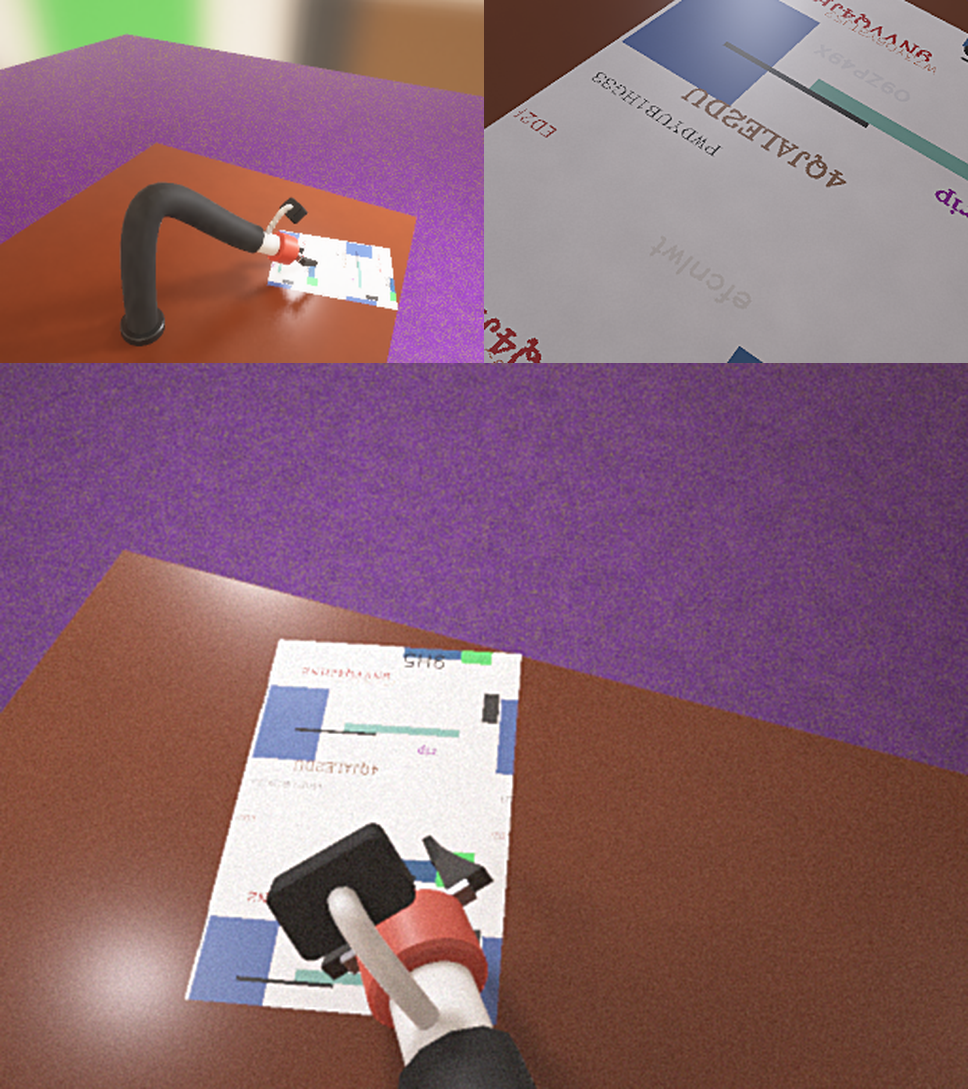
How far from the camera would you say point <967, 324> is? Give it in mm. A rough figure will do. Reply in plain English.
=> I'd estimate 178 millimetres.
Is point <900, 332> more distant from the camera than 300 millimetres? Answer yes or no.
=> no
From the camera, how far is point <689, 98>? Give it in mm. A rough figure will do. Reply in plain English.
=> Close to 223 millimetres.
camera to point <903, 61> distance pls
Give it in mm. A rough figure will do. Reply in plain English.
=> Around 252 millimetres.
Distance from point <908, 257> to point <776, 354>? Give it in mm. A rough figure will do. Reply in plain English.
=> Straight line: 56 millimetres.
